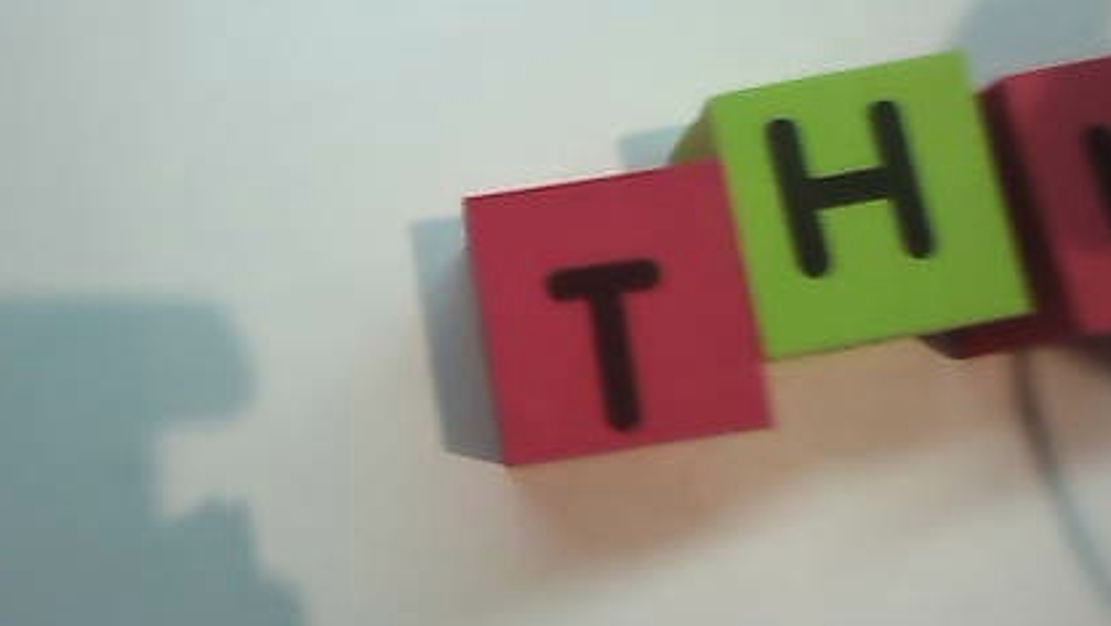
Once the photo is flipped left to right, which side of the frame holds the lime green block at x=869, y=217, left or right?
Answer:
Left.
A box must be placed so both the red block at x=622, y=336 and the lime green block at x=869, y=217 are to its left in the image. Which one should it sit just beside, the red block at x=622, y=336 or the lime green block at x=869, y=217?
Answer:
The lime green block.
